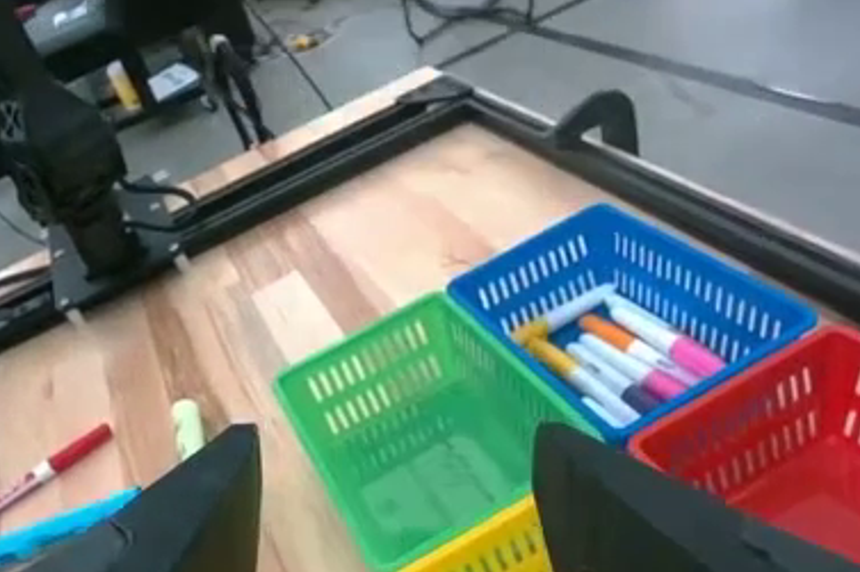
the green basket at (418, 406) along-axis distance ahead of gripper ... 30 cm
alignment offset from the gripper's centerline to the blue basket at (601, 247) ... 15 cm right; 6 cm down
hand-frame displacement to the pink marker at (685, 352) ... 17 cm right; 9 cm down; 25 cm forward
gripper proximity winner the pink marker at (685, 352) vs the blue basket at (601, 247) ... the pink marker
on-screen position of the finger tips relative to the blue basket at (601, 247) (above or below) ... below
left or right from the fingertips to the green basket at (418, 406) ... right
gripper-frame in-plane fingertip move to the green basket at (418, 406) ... 4 cm right; 15 cm down
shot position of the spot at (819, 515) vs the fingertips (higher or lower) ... lower
